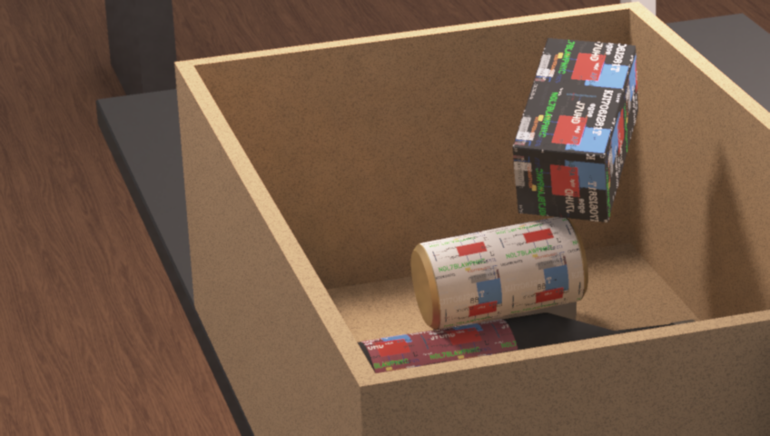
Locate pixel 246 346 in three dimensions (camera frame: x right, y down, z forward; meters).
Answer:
(-0.104, 0.097, 1.836)

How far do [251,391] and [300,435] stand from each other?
18.3 centimetres

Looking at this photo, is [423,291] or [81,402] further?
[81,402]

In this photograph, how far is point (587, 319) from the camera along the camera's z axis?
6.594 feet

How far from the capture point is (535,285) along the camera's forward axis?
1819 millimetres

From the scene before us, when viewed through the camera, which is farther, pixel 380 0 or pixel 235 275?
pixel 380 0

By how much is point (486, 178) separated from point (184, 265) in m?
0.281

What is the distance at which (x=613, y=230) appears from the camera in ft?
7.006

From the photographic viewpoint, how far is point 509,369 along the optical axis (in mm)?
1473

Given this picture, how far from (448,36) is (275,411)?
41.8 cm

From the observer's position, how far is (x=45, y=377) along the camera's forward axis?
401.8 cm

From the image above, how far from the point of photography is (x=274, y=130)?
2015 mm

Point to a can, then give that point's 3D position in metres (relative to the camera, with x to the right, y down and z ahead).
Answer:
[499, 272], at (0.085, 0.041, 1.811)

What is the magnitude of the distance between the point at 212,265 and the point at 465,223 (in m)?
0.259

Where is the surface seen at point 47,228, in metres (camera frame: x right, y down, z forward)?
(-0.632, 0.020, 4.580)

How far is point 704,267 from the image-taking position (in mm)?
1971

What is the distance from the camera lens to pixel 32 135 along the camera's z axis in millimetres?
5019

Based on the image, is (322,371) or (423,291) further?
(423,291)
